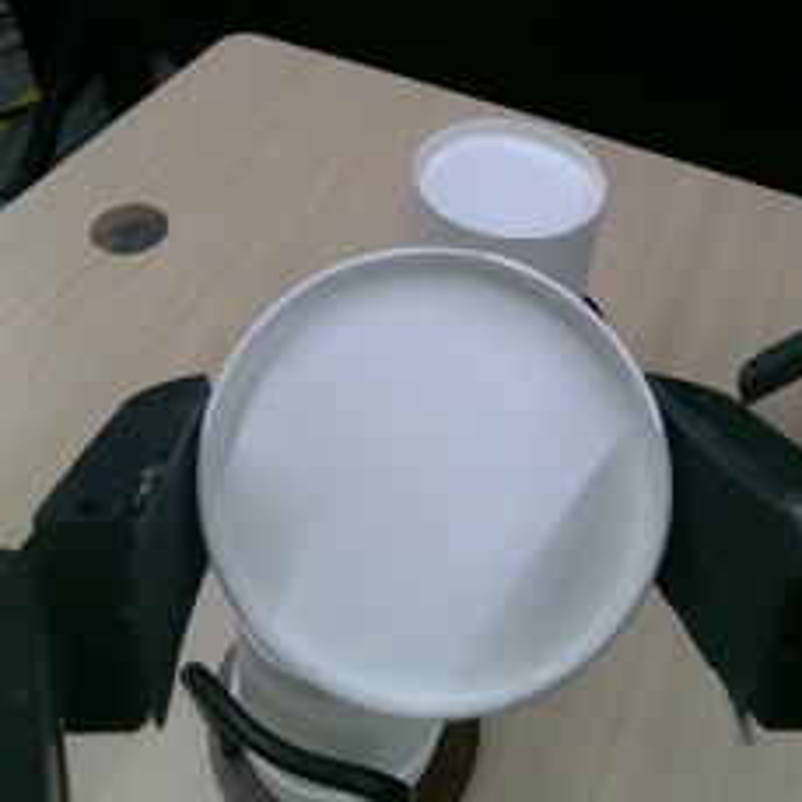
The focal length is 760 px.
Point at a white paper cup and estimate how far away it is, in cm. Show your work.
Position in the image: (506, 180)
Endpoints: (415, 169), (597, 221)
Size in the image = sqrt((597 - 415)**2 + (221 - 169)**2) = 189 px
Real size ~ 5.2 cm
Depth = focal length * real size / size in the image = 760 * 5.2 / 189 = 20.9 cm
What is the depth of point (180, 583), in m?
0.08
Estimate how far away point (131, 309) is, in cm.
44.3
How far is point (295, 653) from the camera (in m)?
0.08
